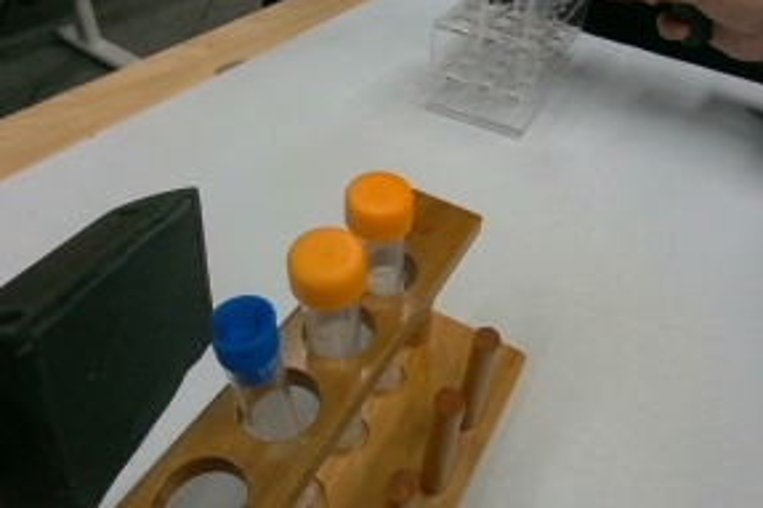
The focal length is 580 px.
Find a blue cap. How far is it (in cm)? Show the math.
Pixel: (245, 333)
Edges: (245, 296), (245, 384)
Size in the image = 384 - 296 = 88 px
True size: about 2.1 cm
Distance = focal length * true size / size in the image = 580 * 2.1 / 88 = 13.8 cm
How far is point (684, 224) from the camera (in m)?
0.371
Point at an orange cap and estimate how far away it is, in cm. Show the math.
Pixel: (325, 254)
Edges: (327, 227), (327, 309)
Size in the image = 309 - 227 = 82 px
True size: about 2.2 cm
Distance = focal length * true size / size in the image = 580 * 2.2 / 82 = 15.6 cm
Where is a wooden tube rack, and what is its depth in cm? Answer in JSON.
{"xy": [346, 376], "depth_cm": 17.1}
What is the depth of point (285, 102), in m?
0.442
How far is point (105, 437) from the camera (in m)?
0.064
